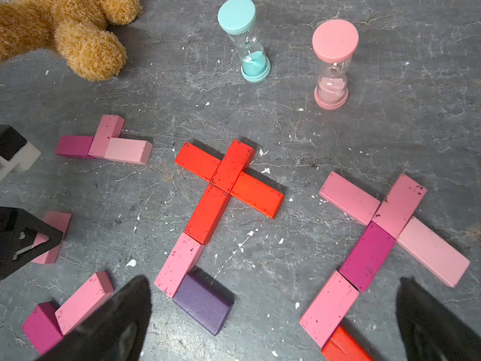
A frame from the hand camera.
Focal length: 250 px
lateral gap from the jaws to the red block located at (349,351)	right 0.07 metres
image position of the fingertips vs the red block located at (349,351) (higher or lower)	higher
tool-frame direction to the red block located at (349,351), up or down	down
